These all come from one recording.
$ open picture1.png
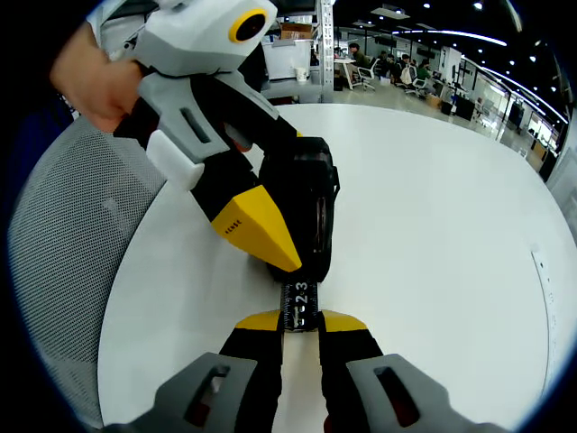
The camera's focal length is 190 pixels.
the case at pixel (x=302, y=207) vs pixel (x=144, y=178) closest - the case at pixel (x=302, y=207)
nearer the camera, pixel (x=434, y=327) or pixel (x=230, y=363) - pixel (x=230, y=363)
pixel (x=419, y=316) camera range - 112 millimeters
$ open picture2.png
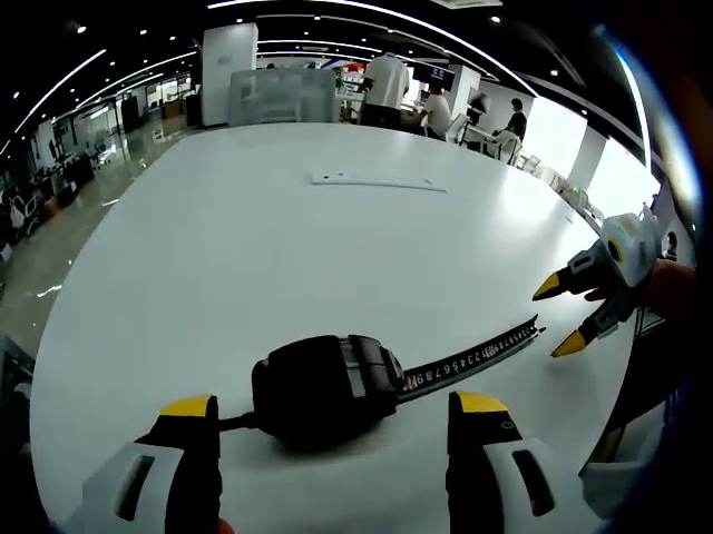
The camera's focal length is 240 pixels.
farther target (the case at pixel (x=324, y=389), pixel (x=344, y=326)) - pixel (x=344, y=326)
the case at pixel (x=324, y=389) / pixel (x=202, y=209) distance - 329 millimeters
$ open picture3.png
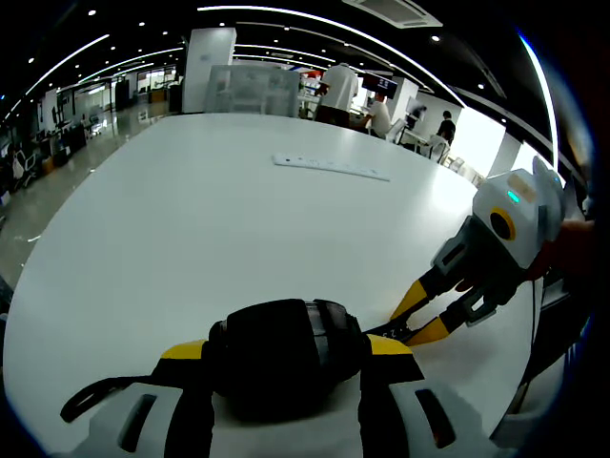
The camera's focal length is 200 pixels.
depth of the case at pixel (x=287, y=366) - 71 millimeters
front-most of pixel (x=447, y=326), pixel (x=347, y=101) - pixel (x=447, y=326)
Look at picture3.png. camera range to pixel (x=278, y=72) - 783 millimeters
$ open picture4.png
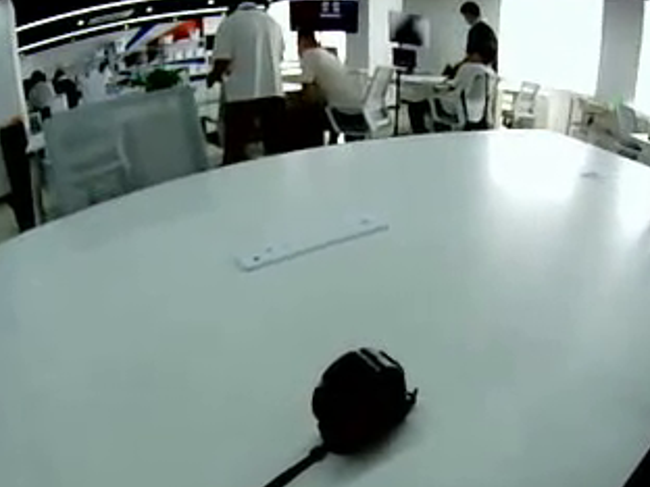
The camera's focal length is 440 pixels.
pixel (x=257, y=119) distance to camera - 3723 millimeters
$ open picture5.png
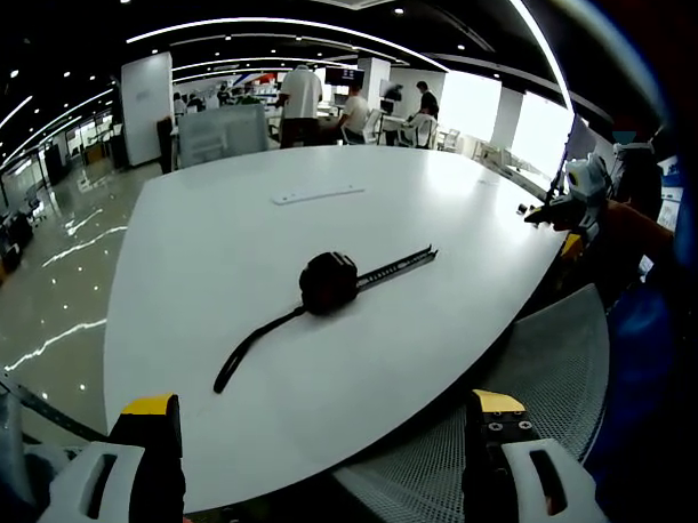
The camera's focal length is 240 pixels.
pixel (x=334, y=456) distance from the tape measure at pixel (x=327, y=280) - 229 millimeters
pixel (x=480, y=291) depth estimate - 442 millimeters
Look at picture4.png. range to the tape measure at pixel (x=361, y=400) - 353 millimeters
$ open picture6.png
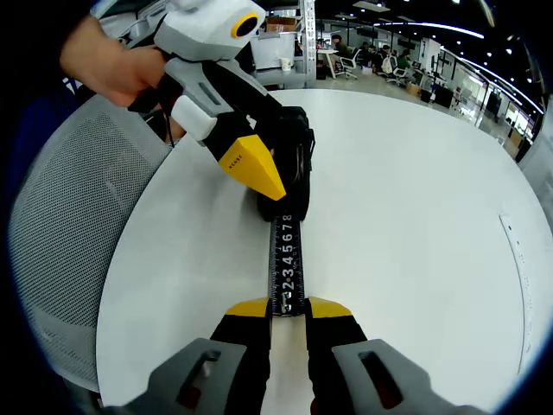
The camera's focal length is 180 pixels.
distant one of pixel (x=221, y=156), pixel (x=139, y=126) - pixel (x=139, y=126)
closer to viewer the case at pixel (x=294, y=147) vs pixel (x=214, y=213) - the case at pixel (x=294, y=147)
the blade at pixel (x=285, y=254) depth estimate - 130 millimeters
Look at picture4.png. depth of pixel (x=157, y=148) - 1229 millimeters
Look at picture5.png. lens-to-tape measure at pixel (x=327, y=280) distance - 335 millimeters
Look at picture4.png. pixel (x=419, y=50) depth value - 4986 millimeters
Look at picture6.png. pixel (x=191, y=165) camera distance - 243 millimeters
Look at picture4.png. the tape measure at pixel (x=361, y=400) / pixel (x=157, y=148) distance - 1105 millimeters
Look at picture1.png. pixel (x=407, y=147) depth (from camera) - 261 millimeters
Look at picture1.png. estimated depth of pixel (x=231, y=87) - 108 millimeters
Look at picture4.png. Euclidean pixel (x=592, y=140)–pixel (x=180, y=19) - 6658 millimeters
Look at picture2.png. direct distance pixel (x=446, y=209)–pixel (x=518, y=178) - 797 millimeters
